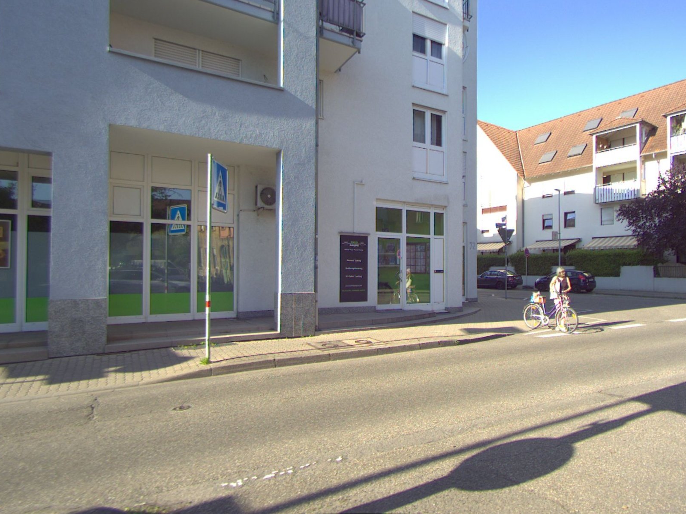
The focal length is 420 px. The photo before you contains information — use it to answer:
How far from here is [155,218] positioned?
12.2 m

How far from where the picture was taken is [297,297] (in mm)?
9289

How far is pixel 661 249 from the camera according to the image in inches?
1133

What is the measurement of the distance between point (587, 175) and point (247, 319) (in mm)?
32662

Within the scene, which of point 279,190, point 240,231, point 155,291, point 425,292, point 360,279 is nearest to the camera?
point 279,190

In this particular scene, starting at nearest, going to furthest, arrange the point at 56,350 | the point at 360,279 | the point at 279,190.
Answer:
the point at 56,350, the point at 279,190, the point at 360,279

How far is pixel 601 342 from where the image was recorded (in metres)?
9.73

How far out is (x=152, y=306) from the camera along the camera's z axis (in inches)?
383

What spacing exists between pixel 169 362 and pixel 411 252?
8531 mm

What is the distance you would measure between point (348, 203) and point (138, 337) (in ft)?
20.1

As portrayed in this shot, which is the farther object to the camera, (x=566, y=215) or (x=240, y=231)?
(x=566, y=215)

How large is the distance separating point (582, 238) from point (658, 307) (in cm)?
1849

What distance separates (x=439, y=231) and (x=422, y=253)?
89 centimetres

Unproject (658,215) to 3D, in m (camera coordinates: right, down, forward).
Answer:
(18.65, -2.38, 24.04)

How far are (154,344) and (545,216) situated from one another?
35070mm

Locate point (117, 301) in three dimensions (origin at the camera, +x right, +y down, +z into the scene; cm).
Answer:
(-488, 93, 943)

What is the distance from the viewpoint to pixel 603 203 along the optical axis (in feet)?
105

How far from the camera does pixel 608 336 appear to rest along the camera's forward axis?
10.5 meters

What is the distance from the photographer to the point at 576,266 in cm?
3014

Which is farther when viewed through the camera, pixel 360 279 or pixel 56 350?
pixel 360 279

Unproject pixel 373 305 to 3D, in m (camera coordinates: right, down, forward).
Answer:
(0.89, 1.36, 12.21)

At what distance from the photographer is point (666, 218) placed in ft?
79.9

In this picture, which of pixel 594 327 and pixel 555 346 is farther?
pixel 594 327
